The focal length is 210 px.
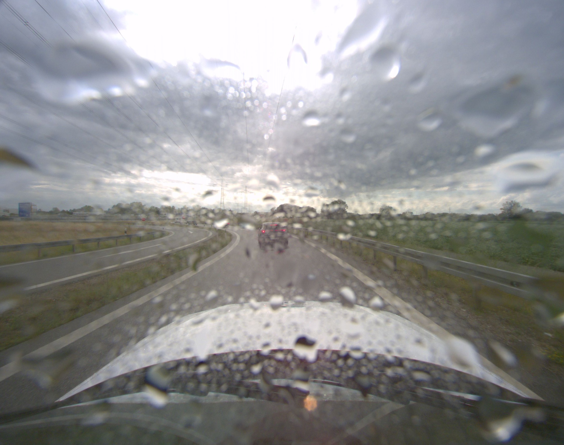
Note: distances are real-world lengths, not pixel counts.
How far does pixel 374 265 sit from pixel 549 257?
14.5m

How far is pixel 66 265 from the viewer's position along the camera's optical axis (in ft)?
26.9

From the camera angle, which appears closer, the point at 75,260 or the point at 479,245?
the point at 75,260

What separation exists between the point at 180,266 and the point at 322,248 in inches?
263

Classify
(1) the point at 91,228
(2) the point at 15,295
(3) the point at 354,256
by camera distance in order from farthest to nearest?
(1) the point at 91,228 → (3) the point at 354,256 → (2) the point at 15,295

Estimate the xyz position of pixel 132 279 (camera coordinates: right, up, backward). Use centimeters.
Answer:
(-422, -160, -581)

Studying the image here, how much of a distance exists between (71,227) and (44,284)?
138 feet

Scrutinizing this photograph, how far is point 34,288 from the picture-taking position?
201 inches

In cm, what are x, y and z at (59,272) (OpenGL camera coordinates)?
(-691, -154, -644)

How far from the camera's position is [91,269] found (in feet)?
23.9

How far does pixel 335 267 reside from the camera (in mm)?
6632

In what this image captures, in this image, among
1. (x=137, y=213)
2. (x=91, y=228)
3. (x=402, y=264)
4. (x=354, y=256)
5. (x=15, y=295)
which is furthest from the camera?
(x=137, y=213)

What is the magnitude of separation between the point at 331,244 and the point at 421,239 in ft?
53.6

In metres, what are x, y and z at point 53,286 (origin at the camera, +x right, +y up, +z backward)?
(-5.99, -1.65, -5.45)

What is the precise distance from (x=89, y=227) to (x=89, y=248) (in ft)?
100

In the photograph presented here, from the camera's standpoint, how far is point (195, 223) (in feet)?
207

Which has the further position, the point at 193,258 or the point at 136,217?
the point at 136,217

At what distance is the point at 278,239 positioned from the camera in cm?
1202

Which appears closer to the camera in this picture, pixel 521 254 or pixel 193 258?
pixel 193 258

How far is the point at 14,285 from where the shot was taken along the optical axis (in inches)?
206

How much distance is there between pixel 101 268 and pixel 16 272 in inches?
111

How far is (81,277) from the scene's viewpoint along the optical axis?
19.8ft

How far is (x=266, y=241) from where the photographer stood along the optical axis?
11868 millimetres
